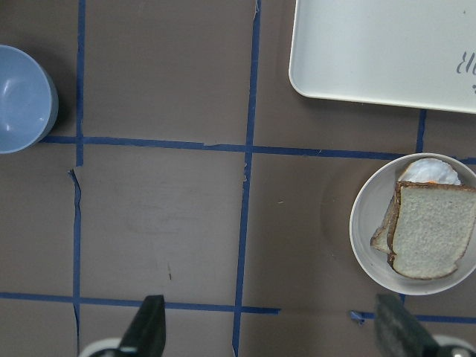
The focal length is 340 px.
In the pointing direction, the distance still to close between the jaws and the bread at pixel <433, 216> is 29.0 cm.
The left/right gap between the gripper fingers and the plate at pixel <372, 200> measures 17.7 cm right.
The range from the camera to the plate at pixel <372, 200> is 49.1 cm.
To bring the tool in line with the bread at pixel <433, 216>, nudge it right.
